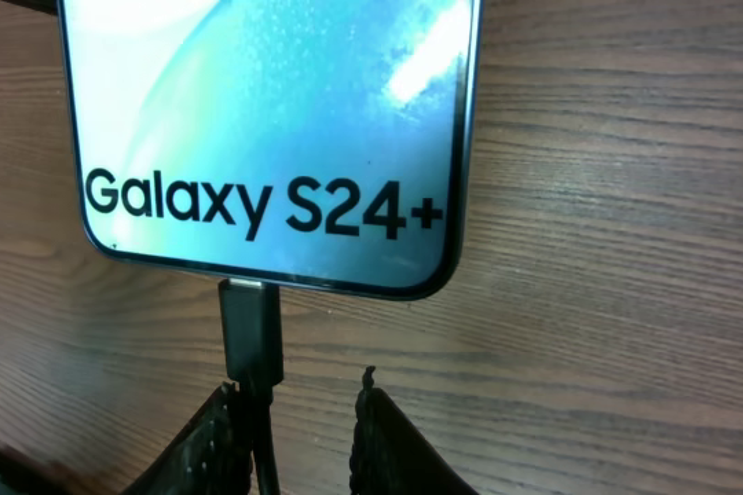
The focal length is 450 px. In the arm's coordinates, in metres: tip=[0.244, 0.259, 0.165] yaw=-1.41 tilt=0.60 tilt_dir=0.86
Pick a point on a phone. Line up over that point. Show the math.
Phone: pixel (274, 112)
Spot straight below the gripper: (435, 311)
Offset right in the image ≈ 0.004 m
Offset up in the image ≈ 0.055 m
Image right, in the arm's axes = (cos(yaw), sin(yaw)) = (cos(-1.41), sin(-1.41)) = (0.160, -0.987)
Image up, in the arm's axes = (-sin(yaw), cos(yaw)) = (0.987, 0.160)
Move = offset right · image right + offset up · image up = 0.004 · (0.160, -0.987) + 0.055 · (0.987, 0.160) = (0.055, 0.005) m
Goal = tip + move = (0.244, 0.259) + (0.055, 0.005) = (0.299, 0.264) m
Length of the move = √(0.055² + 0.005²) = 0.055 m
Lined up to begin with (within 0.02 m)? 0.055 ≥ 0.02, so no
